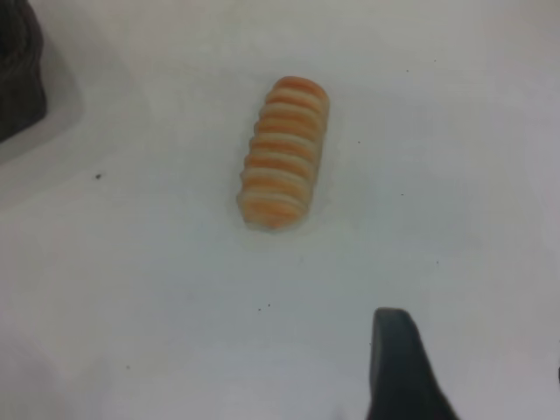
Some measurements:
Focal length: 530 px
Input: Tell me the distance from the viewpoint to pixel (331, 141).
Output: 505mm.
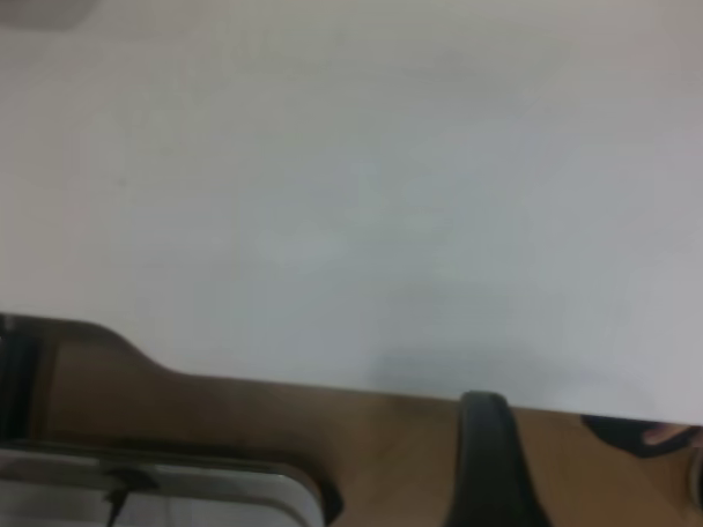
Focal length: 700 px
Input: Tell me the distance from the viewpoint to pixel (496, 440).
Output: 104mm.
